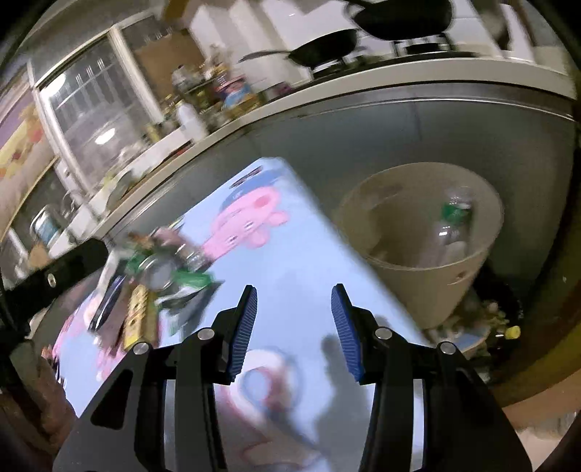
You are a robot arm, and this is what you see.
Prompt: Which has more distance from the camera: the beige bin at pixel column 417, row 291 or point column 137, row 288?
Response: point column 137, row 288

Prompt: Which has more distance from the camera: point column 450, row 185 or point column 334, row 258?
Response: point column 450, row 185

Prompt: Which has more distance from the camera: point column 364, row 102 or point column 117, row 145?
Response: point column 117, row 145

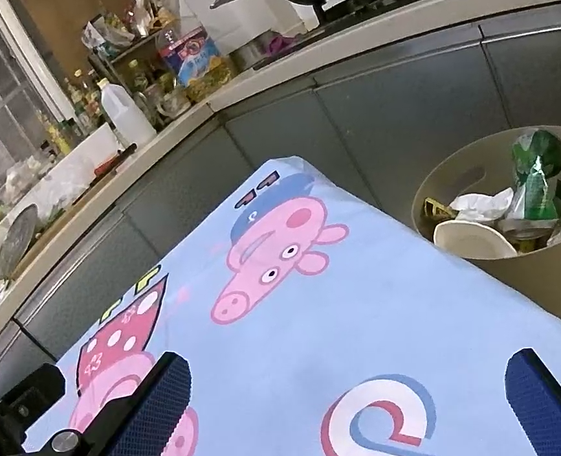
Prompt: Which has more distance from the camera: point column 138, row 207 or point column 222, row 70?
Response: point column 222, row 70

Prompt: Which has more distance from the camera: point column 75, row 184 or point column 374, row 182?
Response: point column 75, row 184

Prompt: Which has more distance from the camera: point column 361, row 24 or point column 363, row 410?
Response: point column 361, row 24

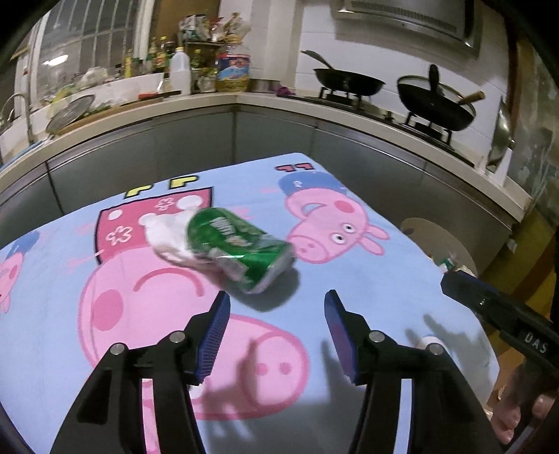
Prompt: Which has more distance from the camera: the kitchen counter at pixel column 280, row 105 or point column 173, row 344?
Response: kitchen counter at pixel column 280, row 105

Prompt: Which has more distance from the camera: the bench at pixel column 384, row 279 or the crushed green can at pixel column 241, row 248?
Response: bench

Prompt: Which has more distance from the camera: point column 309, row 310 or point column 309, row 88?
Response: point column 309, row 88

